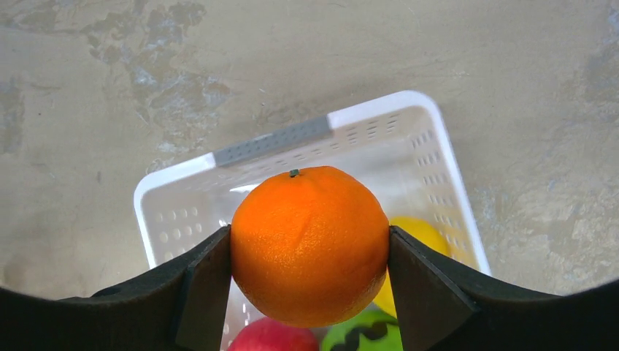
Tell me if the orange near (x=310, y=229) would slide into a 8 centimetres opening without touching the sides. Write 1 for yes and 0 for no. 1
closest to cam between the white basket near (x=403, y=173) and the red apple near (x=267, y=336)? red apple
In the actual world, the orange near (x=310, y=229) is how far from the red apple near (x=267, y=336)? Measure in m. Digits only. 0.148
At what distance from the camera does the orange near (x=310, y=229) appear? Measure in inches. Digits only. 4.6
